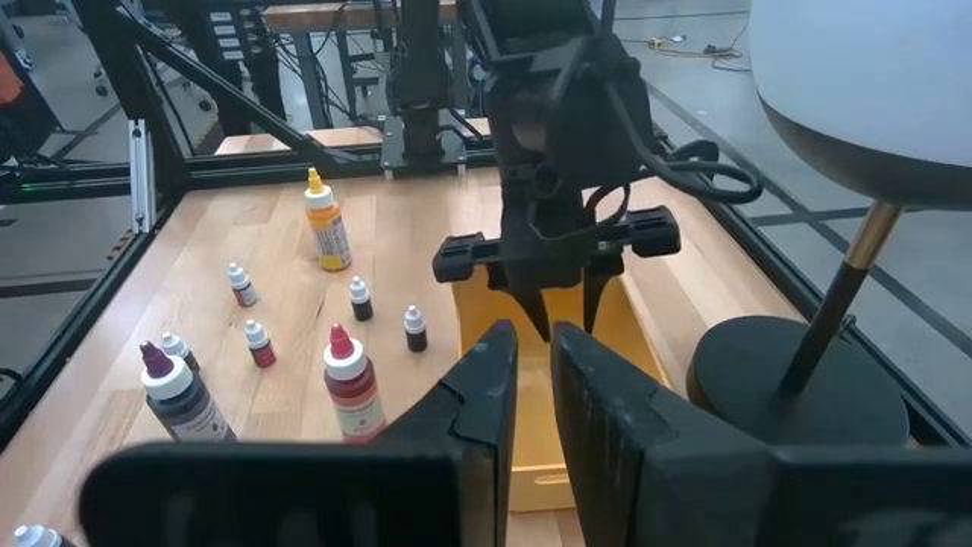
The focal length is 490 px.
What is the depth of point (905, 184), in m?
0.23
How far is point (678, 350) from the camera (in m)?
0.46
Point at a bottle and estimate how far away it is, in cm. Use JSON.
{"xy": [325, 219], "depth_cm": 51.9}
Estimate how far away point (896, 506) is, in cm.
3.4
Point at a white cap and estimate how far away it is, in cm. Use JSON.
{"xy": [413, 313], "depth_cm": 44.8}
